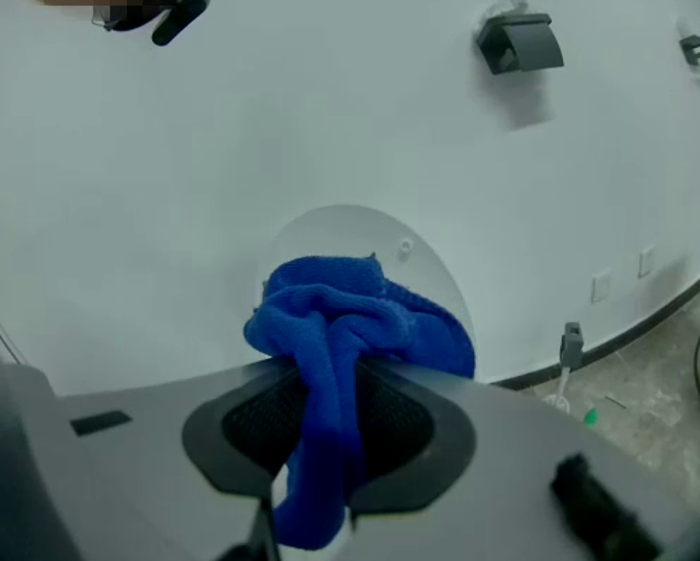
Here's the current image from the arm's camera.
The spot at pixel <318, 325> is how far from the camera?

10.1 centimeters.

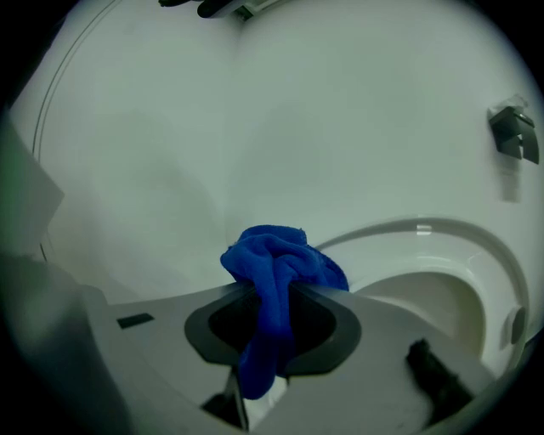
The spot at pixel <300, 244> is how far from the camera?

10.6 centimeters.

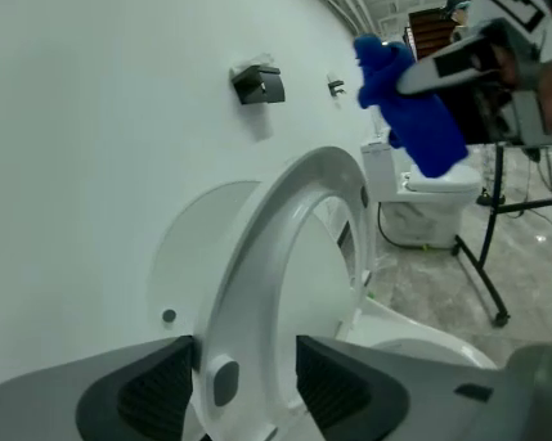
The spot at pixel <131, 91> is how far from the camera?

35.0 centimeters.

